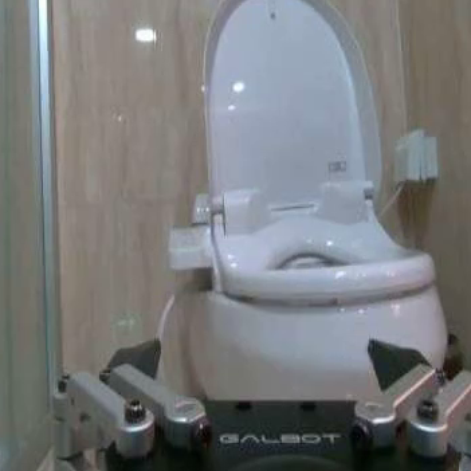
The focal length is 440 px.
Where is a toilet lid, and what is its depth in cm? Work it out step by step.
Pixel: (290, 110)
Opposite edges: (205, 94), (370, 87)
Size in the image = √((370 − 205)² + (94 − 87)²) = 165 px
Physical size ≈ 39.0 cm
Distance = focal length × physical size / size in the image = 440 × 39.0 / 165 = 104.0 cm
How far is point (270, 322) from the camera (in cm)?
64.8
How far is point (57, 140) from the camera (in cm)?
119.3
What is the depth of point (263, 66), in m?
1.044
